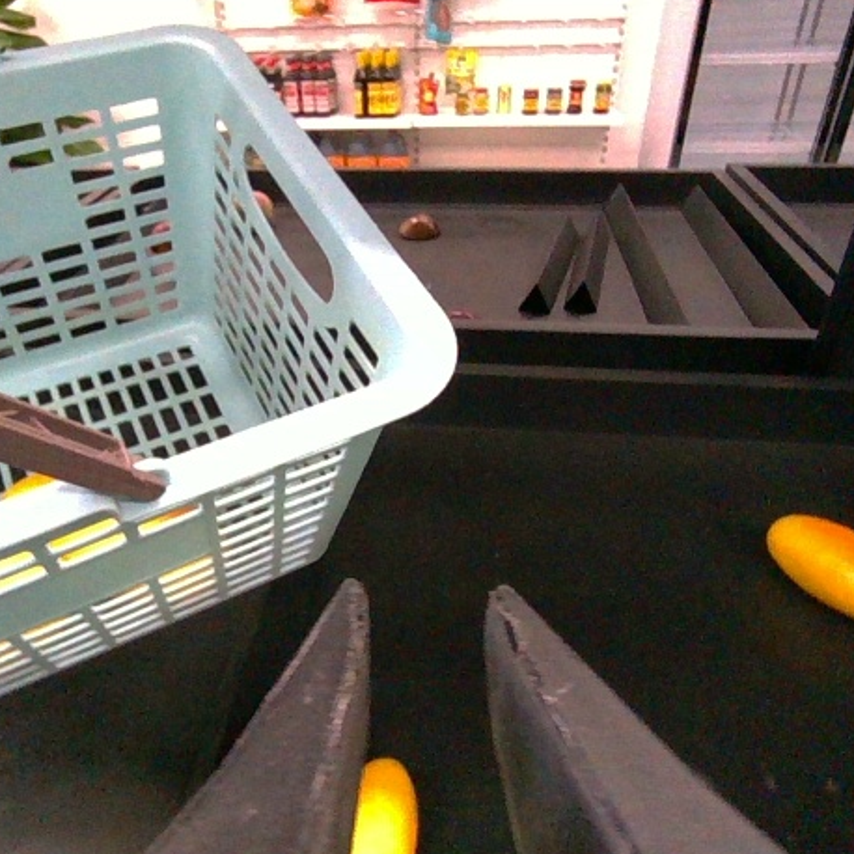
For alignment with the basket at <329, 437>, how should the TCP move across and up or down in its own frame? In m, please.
0.020 m to the left; 0.052 m down.

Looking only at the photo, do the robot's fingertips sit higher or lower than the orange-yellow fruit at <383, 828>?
Higher.

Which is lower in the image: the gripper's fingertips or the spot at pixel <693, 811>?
The spot at pixel <693, 811>.

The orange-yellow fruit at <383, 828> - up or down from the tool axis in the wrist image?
Down.

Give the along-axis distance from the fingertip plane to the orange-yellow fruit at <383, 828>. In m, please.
0.188 m.

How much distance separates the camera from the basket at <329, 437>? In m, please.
0.247 m.

